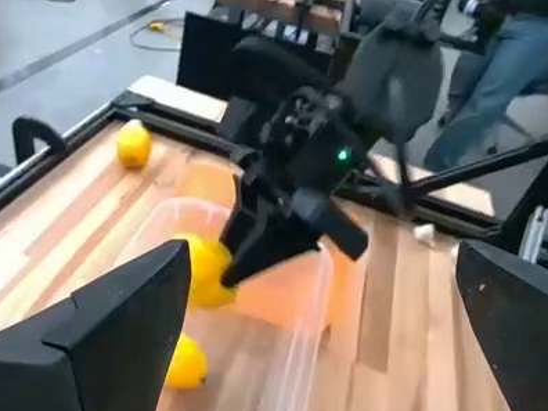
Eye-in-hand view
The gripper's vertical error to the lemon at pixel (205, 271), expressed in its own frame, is 0.129 meters down.
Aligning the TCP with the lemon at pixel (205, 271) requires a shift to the left.
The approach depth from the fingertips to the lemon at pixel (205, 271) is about 0.212 meters.
